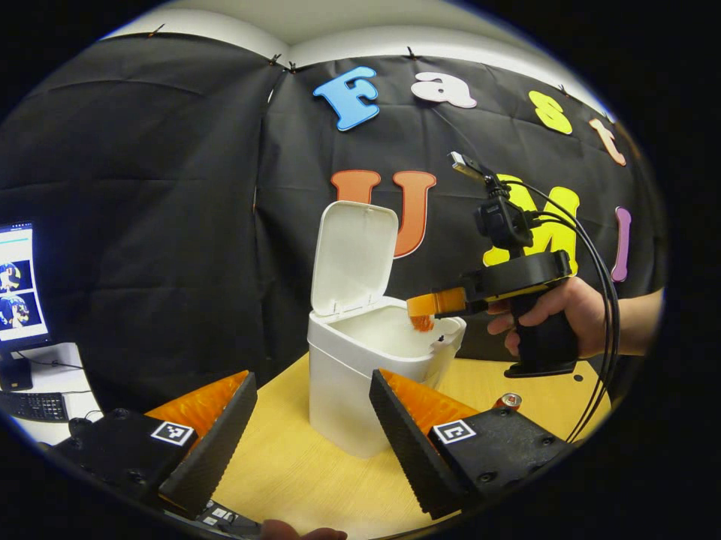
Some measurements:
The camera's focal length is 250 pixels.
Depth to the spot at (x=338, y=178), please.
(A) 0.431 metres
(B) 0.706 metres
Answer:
(B)
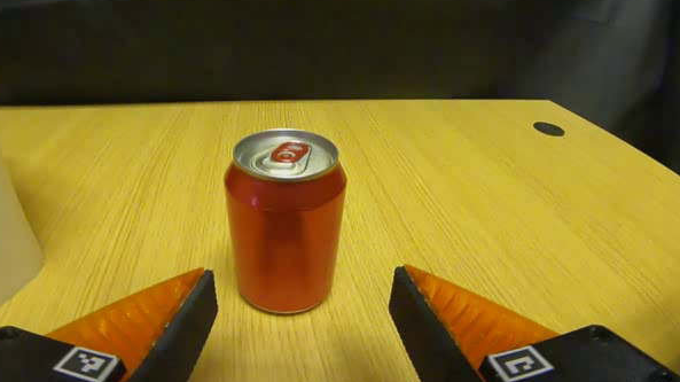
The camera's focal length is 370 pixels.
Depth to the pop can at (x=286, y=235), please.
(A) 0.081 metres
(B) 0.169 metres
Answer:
(B)
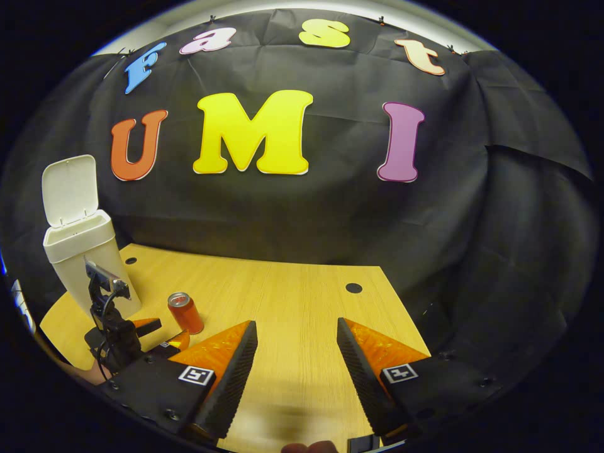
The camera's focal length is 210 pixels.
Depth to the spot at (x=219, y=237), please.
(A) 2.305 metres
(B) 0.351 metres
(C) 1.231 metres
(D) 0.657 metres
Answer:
(D)
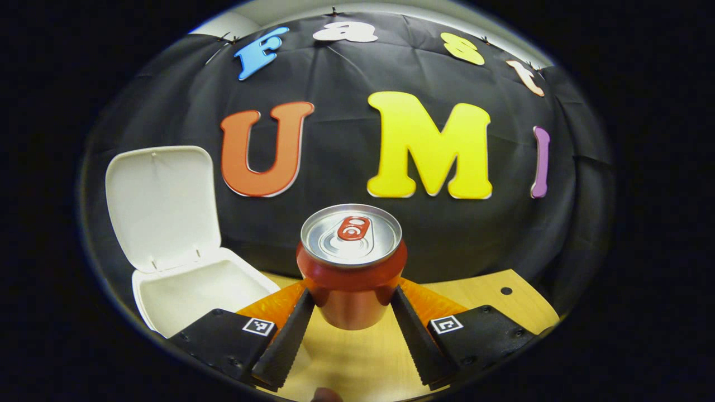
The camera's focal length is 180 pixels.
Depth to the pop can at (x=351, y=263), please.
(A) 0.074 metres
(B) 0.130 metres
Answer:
(A)
